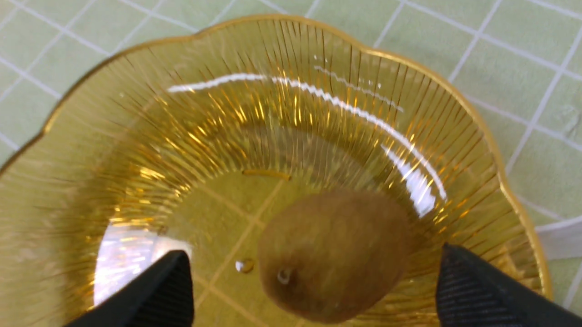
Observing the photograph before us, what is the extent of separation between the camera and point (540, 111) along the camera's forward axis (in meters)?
0.235

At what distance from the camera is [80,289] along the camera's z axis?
0.664ft

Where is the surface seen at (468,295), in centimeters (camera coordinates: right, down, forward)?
(4.0, 2.9, 9.4)

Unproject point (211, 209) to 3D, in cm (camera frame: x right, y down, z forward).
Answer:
(-4.2, 2.2, 21.9)

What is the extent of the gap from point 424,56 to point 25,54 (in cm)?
25.2

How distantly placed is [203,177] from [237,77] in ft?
0.191

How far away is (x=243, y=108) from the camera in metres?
0.232

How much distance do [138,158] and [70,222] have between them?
0.046 meters

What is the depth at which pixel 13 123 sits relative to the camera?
244 mm

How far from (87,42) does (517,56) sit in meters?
0.269

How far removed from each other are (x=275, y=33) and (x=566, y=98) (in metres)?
0.170

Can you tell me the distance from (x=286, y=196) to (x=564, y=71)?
0.181 meters

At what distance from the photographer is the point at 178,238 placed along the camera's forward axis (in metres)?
0.215

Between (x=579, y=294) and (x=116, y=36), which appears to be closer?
(x=579, y=294)

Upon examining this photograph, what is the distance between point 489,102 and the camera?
9.43 inches

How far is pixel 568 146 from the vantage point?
0.226 metres

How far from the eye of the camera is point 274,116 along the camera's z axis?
23.2cm

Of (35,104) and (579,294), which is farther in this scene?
(35,104)

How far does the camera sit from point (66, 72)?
0.257 metres

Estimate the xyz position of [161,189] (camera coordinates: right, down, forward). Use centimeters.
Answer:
(-7.0, 1.2, 22.3)
